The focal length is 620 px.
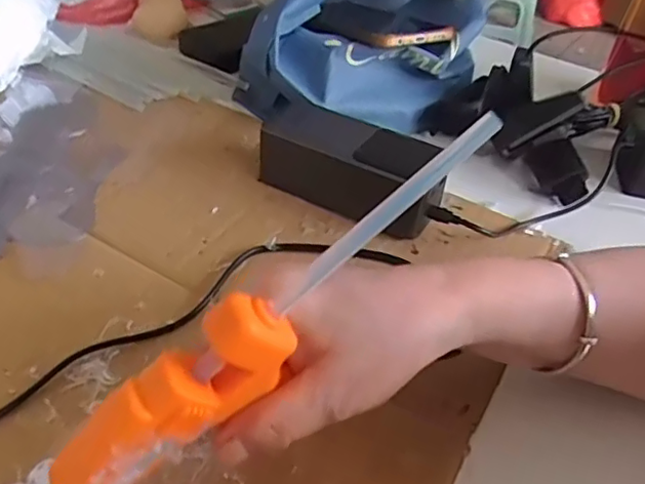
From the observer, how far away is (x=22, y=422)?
0.30m

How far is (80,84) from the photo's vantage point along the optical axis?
559mm

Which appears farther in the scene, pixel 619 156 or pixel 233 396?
pixel 619 156

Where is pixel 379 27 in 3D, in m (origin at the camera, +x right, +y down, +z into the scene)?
(0.056, -0.212, 0.598)

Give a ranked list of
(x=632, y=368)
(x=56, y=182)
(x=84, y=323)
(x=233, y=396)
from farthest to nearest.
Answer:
(x=56, y=182) > (x=84, y=323) > (x=632, y=368) > (x=233, y=396)

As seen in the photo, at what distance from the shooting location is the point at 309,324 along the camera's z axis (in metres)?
0.25

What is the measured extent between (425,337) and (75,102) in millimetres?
415

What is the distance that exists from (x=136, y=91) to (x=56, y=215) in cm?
18.2

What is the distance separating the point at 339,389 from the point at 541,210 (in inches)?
11.54

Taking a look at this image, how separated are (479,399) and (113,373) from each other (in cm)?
19.5

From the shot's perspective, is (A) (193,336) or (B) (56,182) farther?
(B) (56,182)

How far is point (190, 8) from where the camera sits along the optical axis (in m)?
0.72

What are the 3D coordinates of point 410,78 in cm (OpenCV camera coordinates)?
(7.6, -14.2, 53.0)

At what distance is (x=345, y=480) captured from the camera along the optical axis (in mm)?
291

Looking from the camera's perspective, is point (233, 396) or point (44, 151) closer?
point (233, 396)

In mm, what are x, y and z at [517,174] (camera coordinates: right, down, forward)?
(160, -56, 511)

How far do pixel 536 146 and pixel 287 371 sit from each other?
33.3 centimetres

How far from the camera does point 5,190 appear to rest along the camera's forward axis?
0.43 m

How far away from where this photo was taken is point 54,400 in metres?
0.31

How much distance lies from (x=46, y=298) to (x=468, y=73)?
397mm

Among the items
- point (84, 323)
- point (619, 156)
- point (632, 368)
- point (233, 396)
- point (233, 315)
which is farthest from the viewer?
point (619, 156)

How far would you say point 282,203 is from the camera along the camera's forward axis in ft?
1.44

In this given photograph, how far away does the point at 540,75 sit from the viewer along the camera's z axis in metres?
0.65
